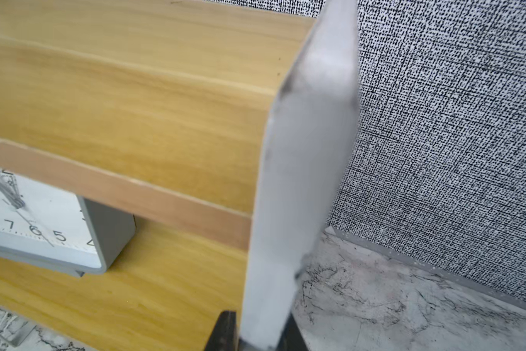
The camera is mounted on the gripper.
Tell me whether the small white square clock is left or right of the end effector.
left
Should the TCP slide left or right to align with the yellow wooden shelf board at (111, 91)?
left
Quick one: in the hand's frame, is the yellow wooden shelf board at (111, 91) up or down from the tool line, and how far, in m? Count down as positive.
-0.071
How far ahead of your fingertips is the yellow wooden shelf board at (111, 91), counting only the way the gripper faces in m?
0.043
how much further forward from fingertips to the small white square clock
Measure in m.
0.107
